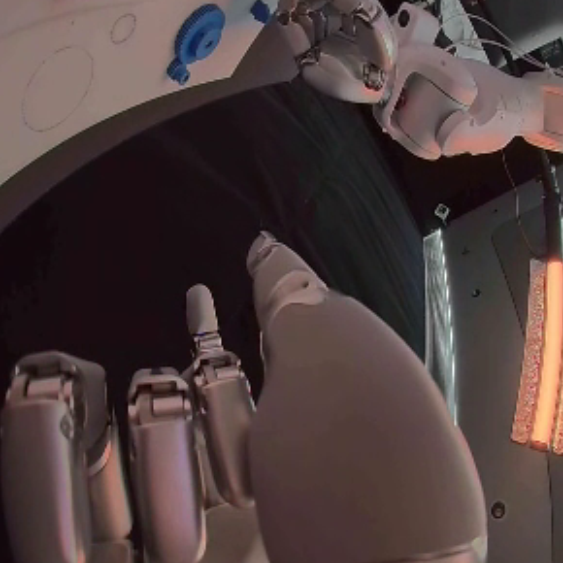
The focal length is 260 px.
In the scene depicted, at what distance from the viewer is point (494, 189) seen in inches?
94.52

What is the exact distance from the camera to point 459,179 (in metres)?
2.577

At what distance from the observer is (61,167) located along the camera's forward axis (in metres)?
0.227

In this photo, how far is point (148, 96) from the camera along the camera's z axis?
0.273 metres

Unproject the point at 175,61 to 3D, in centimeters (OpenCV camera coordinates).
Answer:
(-11.7, -20.7, 25.5)

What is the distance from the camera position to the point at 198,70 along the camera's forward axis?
325 mm

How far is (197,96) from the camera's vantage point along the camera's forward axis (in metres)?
0.411

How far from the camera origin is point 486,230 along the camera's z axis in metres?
2.265

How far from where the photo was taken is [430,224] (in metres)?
3.001

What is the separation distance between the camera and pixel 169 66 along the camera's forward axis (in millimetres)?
259

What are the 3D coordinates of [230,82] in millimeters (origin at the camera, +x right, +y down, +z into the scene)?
(-97, -319, 471)

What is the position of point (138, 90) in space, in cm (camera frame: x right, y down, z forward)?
(-15.6, -17.9, 24.8)
